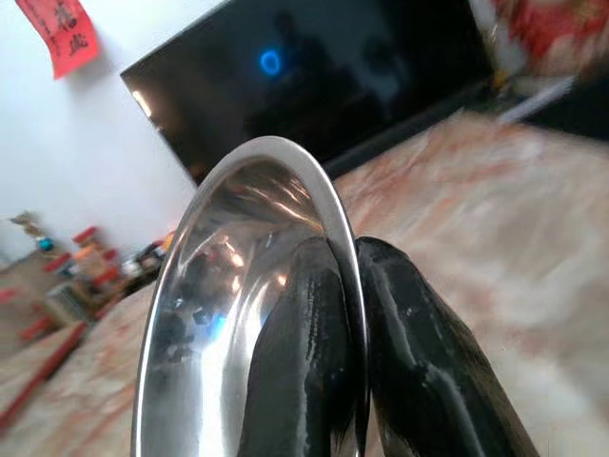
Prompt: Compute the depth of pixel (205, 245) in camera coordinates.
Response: 8.0 inches

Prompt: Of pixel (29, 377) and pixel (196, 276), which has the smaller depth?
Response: pixel (196, 276)

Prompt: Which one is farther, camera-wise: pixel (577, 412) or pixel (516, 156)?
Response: pixel (516, 156)

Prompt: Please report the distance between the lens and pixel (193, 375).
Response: 7.9 inches

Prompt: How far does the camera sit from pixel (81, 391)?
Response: 22.8 inches

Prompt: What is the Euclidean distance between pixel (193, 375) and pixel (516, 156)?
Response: 18.1 inches

